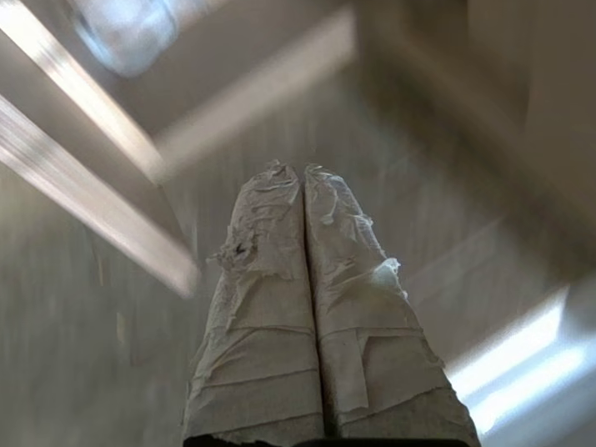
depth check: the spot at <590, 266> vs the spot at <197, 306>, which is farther The spot at <197, 306>.
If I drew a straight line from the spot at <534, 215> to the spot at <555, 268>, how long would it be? 4.4 centimetres.
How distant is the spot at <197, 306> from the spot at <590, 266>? 31.2 centimetres.
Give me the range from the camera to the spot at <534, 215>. 43.5 centimetres.
